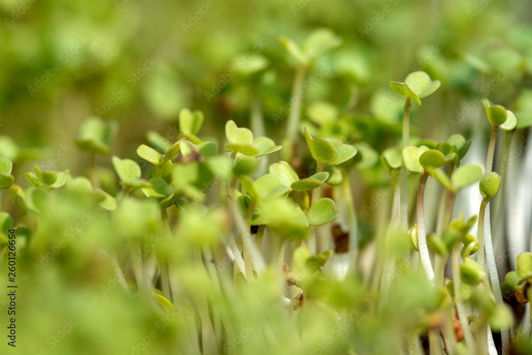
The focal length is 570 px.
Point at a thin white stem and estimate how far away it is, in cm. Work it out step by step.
Pixel: (422, 232)
Endpoints: (422, 174), (431, 284)
Apparent size = sqrt((431 - 422)^2 + (284 - 174)^2) = 110 px
Real size ≈ 2.0 cm
Depth = focal length * real size / apparent size = 570 * 2.0 / 110 = 10.4 cm
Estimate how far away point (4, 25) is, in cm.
18.0
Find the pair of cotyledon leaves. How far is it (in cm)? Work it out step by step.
Pixel: (312, 46)
Endpoints: (288, 52), (340, 38)
Apparent size = sqrt((340 - 288)^2 + (52 - 38)^2) = 54 px
Real size ≈ 1.3 cm
Depth = focal length * real size / apparent size = 570 * 1.3 / 54 = 13.7 cm
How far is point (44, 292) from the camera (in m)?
0.090
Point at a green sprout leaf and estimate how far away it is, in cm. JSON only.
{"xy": [415, 86], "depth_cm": 11.3}
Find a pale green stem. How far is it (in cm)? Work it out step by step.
Pixel: (403, 168)
Endpoints: (403, 228), (408, 97)
Apparent size = sqrt((408 - 403)^2 + (228 - 97)^2) = 131 px
Real size ≈ 2.7 cm
Depth = focal length * real size / apparent size = 570 * 2.7 / 131 = 11.7 cm
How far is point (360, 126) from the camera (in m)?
0.135
